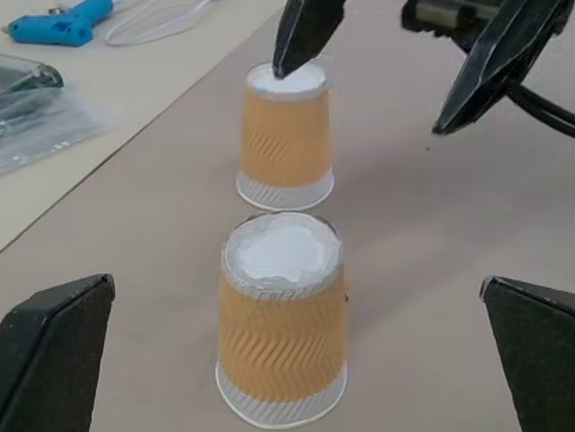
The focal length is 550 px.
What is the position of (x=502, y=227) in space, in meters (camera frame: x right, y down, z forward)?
(0.139, 0.008, 0.368)

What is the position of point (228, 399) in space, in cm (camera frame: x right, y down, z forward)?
(-2.9, 8.9, 26.2)

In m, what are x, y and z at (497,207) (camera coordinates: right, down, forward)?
(0.142, -0.005, 0.384)

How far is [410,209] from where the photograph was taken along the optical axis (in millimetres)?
383

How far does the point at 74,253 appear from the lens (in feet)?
1.147

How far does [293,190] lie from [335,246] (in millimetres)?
151

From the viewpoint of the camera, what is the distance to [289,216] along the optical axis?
245 millimetres

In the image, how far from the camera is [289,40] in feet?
0.761

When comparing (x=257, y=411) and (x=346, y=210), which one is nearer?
(x=257, y=411)

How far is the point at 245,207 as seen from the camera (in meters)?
0.385

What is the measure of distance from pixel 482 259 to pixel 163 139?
26.7 centimetres

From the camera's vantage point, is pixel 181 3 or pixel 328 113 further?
pixel 181 3

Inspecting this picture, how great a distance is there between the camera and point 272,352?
0.742ft

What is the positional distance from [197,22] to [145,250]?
0.401 m

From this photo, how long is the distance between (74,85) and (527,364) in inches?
21.13

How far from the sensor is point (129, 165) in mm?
428

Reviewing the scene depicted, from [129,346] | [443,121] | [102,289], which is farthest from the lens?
[129,346]

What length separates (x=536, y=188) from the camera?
0.400m

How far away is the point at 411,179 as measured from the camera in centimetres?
40.9

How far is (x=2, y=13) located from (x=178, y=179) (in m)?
0.468

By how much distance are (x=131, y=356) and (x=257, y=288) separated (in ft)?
0.363

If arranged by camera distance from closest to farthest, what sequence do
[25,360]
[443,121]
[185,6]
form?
[25,360]
[443,121]
[185,6]

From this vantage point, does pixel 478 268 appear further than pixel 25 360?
Yes
